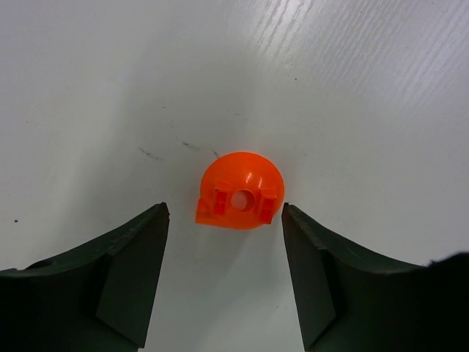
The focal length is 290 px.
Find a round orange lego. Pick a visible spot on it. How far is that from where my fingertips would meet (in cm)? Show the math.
Where the fingertips would meet: pixel (224, 212), depth ≈ 14.9 cm
Round orange lego: pixel (242, 186), depth ≈ 14.8 cm
Forward = object depth - fingertip depth = 14.8 - 14.9 = -0.1 cm
Right of the fingertips ≈ 0.9 cm
Down from the fingertips ≈ -1.3 cm
Straight-line distance = sqrt(forward^2 + right^2 + down^2) = sqrt((-0.1)^2 + 0.9^2 + (-1.3)^2) = 1.6 cm
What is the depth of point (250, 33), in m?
0.135
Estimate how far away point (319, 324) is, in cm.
8.8
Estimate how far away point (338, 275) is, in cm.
7.1
